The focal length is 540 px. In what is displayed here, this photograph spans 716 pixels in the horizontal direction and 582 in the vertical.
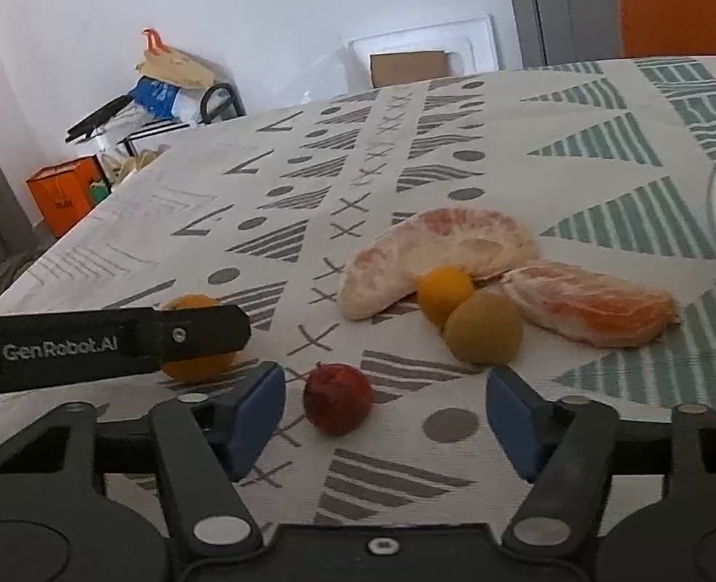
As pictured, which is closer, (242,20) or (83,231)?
(83,231)

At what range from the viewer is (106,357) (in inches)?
5.24

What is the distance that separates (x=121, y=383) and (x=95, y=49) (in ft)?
6.974

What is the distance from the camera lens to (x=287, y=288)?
0.860 ft

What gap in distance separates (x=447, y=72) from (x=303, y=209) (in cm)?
142.4

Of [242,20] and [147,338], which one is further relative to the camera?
[242,20]

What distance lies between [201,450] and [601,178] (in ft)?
0.809

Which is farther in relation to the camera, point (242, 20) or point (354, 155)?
point (242, 20)

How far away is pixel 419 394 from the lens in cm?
19.2

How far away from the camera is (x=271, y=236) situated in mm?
299

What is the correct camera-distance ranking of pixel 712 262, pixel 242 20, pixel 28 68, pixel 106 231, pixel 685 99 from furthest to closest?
pixel 28 68, pixel 242 20, pixel 106 231, pixel 685 99, pixel 712 262

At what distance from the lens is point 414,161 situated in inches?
12.80

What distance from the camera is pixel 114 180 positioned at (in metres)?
1.968

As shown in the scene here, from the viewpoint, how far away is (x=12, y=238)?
2.434 m

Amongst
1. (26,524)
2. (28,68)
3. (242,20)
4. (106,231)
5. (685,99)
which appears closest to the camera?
(26,524)

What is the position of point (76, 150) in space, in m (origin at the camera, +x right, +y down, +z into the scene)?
(-1.286, -0.607, 2.179)

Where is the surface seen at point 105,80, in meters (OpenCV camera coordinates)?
(-1.045, -0.834, 1.940)

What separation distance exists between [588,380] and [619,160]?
0.497ft

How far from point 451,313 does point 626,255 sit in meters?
0.083

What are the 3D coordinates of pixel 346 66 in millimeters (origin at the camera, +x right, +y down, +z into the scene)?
(-39, -671, 1539)

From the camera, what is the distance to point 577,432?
8.2 cm

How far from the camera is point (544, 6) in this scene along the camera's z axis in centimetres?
136.2

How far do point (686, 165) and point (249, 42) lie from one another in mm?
1744
